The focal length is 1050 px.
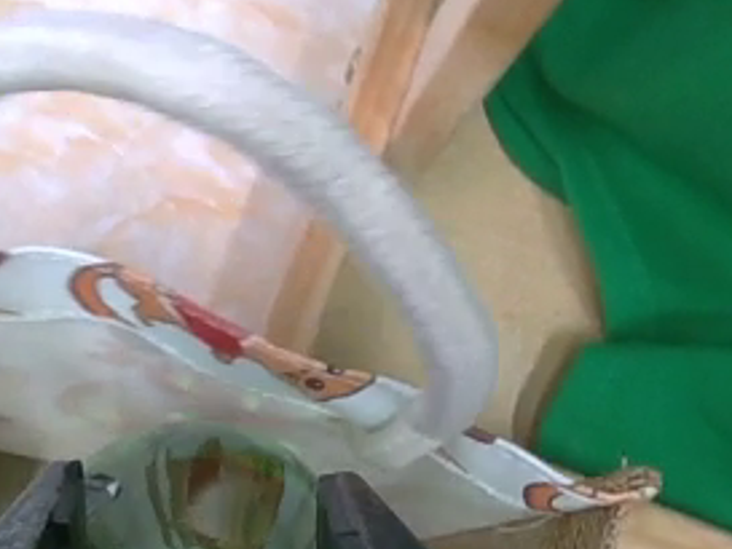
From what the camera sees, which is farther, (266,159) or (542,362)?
(542,362)

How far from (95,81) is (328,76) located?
0.948 ft

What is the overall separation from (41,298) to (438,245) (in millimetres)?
121

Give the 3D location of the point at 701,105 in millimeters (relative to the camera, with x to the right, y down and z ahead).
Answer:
(97, -49, 322)

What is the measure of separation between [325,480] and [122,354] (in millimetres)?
127

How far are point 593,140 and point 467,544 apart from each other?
170mm

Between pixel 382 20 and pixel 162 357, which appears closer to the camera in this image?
pixel 162 357

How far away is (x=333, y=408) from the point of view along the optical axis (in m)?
0.226

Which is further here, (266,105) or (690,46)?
(690,46)

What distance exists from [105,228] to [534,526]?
0.191 metres

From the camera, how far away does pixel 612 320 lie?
0.376 meters

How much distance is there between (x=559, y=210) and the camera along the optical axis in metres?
0.400

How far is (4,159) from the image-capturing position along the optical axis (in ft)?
1.182

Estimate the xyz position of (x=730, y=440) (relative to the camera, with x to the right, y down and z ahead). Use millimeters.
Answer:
(117, 54, 352)

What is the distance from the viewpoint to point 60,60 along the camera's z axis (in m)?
0.117

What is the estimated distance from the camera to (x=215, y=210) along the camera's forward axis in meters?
0.375

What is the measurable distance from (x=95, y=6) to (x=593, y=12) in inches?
6.98

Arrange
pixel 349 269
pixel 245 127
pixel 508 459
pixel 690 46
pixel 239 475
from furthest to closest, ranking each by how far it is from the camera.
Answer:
pixel 349 269, pixel 690 46, pixel 508 459, pixel 239 475, pixel 245 127

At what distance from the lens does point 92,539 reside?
0.130 metres

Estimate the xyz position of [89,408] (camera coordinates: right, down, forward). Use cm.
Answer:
(-7.8, 3.8, 28.8)

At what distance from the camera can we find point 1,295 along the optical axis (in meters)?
0.216

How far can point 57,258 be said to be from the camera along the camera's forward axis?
0.207 metres

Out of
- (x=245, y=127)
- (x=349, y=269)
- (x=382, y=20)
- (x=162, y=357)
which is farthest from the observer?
(x=349, y=269)
